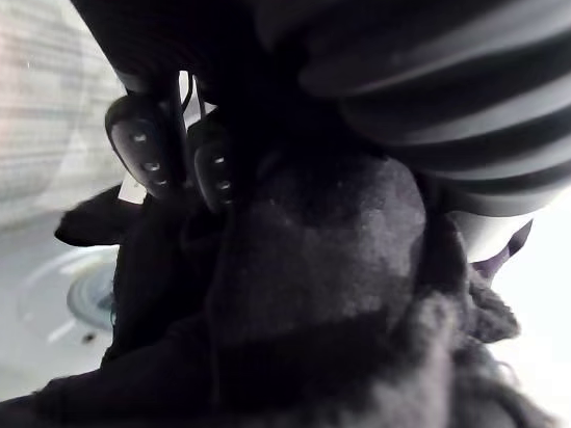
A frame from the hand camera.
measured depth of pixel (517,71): 0.050 m.
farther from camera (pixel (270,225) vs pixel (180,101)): Pixel (180,101).
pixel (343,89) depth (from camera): 0.063 m.
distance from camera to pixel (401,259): 0.075 m.
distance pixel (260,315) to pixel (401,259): 0.036 m.
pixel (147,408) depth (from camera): 0.063 m.
